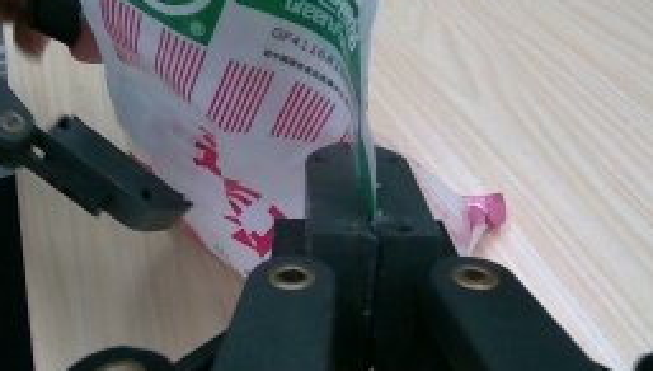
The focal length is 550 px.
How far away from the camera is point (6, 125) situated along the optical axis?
127 millimetres

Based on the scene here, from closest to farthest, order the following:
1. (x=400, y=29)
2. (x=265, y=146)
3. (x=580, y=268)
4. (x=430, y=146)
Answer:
(x=265, y=146) < (x=580, y=268) < (x=430, y=146) < (x=400, y=29)

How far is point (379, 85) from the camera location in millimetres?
308

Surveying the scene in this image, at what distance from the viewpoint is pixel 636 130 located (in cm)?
29.5

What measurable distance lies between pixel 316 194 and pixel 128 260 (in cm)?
17.1

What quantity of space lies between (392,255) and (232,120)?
0.056 metres

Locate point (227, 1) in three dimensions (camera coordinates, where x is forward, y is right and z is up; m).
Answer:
(0.090, -0.017, 0.031)

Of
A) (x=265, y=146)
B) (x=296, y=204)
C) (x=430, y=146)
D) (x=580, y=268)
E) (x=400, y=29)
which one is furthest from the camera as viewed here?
(x=400, y=29)

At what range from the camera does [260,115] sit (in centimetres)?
11.5

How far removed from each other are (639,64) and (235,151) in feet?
0.953

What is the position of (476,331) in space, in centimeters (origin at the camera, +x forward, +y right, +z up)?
(6.3, 1.7, -1.6)

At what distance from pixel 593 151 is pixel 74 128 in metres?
0.247

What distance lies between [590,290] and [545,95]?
118mm

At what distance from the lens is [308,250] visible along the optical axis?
0.267 ft

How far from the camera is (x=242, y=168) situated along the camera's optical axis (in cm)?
13.9

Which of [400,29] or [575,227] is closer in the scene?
[575,227]

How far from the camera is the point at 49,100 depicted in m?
0.292

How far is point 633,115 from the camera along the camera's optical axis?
0.302 meters

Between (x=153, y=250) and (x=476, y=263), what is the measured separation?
190 mm

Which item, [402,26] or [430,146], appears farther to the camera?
[402,26]

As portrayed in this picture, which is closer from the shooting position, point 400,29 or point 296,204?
point 296,204

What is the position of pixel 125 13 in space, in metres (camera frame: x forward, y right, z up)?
(0.100, -0.038, 0.032)

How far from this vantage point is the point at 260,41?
0.094 metres
